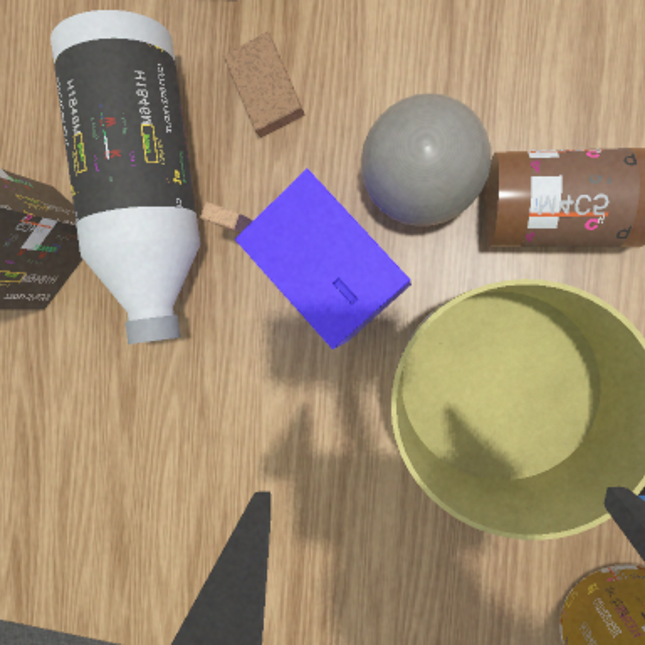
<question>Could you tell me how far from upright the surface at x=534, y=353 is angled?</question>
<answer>Approximately 90 degrees</answer>
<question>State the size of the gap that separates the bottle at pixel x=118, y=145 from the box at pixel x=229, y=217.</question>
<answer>Approximately 1.4 cm</answer>
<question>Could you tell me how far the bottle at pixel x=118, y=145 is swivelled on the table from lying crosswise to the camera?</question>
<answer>Approximately 82 degrees</answer>
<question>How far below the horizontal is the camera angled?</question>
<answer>Approximately 81 degrees</answer>
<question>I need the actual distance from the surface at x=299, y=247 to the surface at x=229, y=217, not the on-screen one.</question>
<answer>Approximately 4.1 cm</answer>
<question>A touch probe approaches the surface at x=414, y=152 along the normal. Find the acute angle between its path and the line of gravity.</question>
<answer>Approximately 11 degrees</answer>
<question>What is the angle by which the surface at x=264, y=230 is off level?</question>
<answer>Approximately 0 degrees</answer>
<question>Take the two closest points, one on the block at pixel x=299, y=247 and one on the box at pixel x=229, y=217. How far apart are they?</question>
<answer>Approximately 0.5 cm</answer>
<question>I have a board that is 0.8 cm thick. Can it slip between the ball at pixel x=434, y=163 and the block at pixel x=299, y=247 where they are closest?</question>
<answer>Yep</answer>
